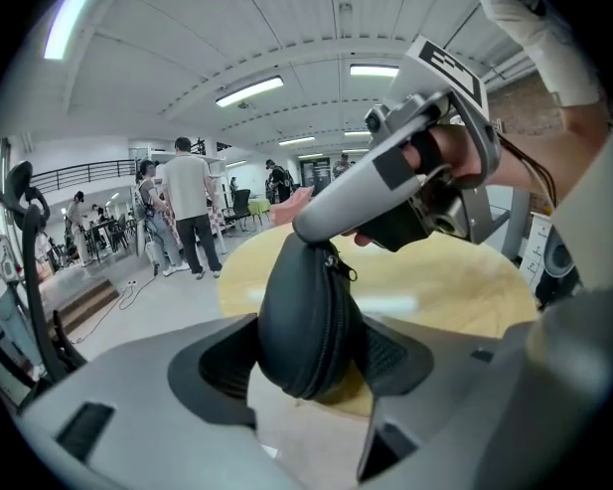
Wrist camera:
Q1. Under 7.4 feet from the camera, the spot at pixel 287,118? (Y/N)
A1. N

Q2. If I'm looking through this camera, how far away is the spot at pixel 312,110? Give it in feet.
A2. 10.0

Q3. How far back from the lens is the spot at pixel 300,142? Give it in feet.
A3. 15.4

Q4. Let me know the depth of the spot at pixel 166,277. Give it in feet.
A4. 5.2

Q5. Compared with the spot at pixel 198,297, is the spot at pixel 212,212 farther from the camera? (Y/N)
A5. Y

